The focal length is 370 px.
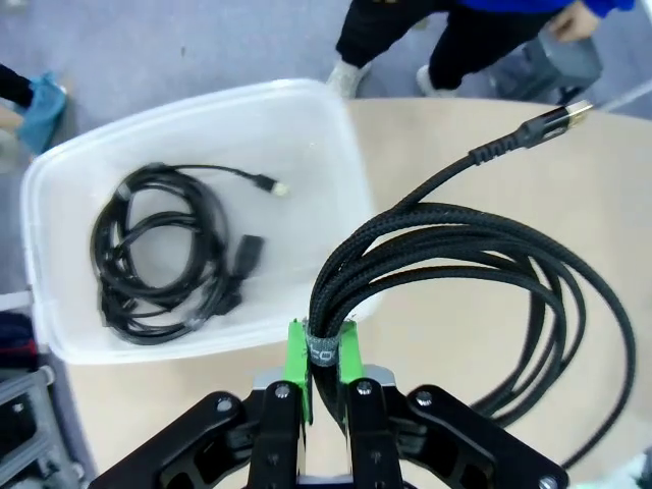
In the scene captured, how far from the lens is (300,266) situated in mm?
392

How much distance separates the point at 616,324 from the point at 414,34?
1.301 metres

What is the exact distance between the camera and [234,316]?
1.254ft

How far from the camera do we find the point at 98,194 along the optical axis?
1.232ft

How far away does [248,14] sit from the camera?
50.19 inches

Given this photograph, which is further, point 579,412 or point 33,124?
point 33,124

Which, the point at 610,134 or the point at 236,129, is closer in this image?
the point at 236,129

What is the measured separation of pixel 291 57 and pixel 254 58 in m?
0.146

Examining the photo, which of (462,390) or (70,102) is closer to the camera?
(462,390)

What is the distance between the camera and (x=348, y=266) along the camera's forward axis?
0.129m

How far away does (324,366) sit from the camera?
14.1 centimetres

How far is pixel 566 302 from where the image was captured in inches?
16.33

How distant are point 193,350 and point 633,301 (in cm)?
59.7

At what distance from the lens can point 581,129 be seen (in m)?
0.412

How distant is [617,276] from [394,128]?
0.391 meters

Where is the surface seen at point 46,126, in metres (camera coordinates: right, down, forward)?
(-1.188, -0.531, 1.191)

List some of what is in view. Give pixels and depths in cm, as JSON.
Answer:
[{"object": "bin", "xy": [346, 132], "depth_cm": 29.4}]

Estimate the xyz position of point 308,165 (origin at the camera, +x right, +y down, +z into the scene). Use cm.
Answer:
(-1.8, -9.2, 38.7)
